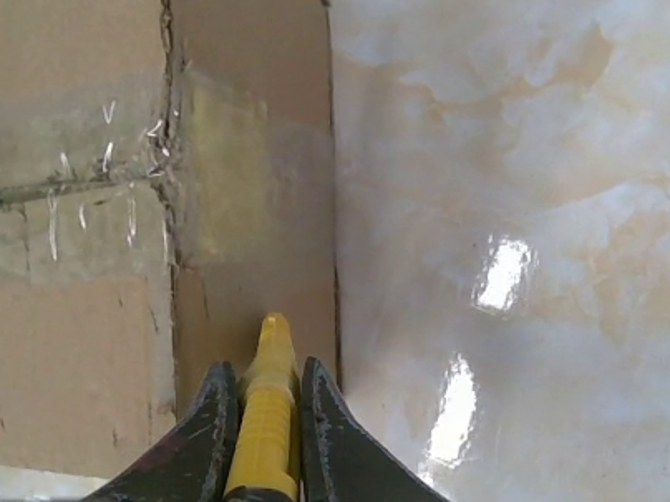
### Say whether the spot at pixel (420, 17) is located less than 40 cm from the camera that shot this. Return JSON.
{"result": true}

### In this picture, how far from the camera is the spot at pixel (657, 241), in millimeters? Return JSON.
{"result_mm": 215}

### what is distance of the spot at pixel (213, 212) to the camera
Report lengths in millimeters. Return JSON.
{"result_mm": 177}

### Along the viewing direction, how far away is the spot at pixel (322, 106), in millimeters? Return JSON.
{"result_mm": 252}

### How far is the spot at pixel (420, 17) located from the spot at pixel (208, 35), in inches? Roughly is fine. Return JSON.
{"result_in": 4}

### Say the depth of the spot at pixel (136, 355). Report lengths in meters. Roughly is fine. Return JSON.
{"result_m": 0.17}

